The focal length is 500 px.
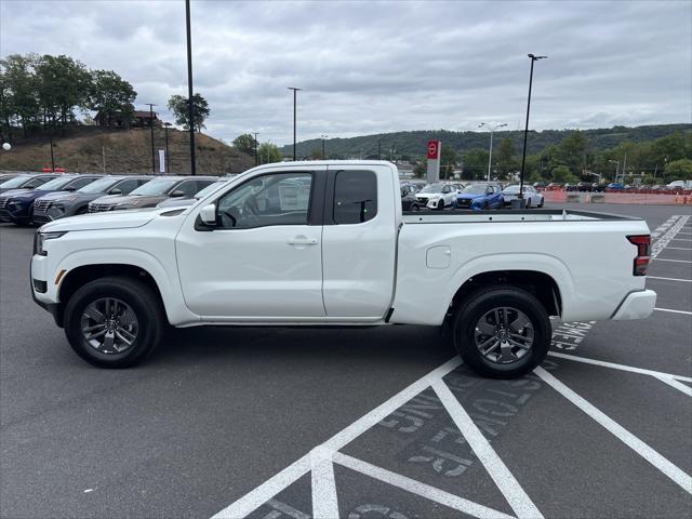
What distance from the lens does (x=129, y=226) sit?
179 inches

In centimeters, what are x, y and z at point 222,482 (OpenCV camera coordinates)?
(-72, 130, 294)

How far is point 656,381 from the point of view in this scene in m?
4.55

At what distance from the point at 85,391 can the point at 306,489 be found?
2.36 metres

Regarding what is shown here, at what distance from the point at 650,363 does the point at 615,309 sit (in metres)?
1.06

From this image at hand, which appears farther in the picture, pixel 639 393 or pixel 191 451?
pixel 639 393

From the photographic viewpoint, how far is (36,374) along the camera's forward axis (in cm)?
455

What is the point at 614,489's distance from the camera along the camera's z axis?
2.93 m

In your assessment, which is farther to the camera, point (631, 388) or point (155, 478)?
point (631, 388)

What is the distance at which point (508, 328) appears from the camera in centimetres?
449

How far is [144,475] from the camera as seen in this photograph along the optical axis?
3018 millimetres

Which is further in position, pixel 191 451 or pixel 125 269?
pixel 125 269

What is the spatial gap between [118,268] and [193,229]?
868 mm

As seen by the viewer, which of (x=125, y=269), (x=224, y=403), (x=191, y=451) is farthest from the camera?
(x=125, y=269)

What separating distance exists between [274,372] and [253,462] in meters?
1.50

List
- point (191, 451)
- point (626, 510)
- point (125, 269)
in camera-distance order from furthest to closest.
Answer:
point (125, 269) > point (191, 451) > point (626, 510)

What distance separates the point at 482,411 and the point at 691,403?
1.74 m

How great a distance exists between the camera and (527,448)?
338cm

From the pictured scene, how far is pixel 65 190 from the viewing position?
15984 mm

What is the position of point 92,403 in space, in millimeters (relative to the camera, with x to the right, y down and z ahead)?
(-2005, 1141, 3986)

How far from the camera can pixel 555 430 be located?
143 inches

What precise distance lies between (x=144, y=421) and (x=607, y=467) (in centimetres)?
317

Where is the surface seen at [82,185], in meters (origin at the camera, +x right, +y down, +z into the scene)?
(-9.10, -2.56, 17.42)
